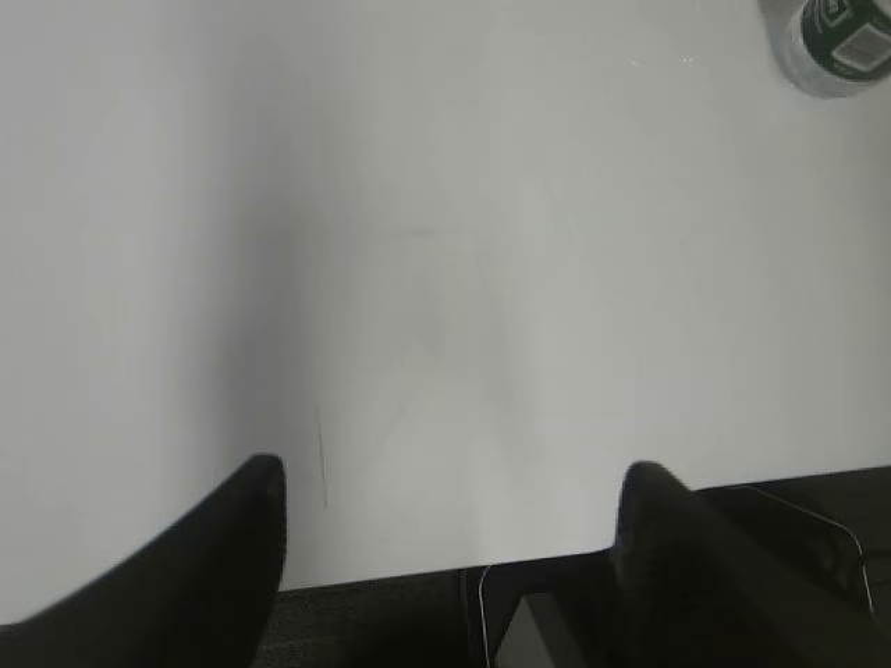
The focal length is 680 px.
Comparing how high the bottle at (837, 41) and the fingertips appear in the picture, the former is higher.
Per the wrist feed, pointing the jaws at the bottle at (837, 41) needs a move up.
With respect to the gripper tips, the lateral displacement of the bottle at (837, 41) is 18 centimeters right.
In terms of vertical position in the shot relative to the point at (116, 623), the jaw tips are further up.
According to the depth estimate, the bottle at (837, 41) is 33 centimeters from the camera.
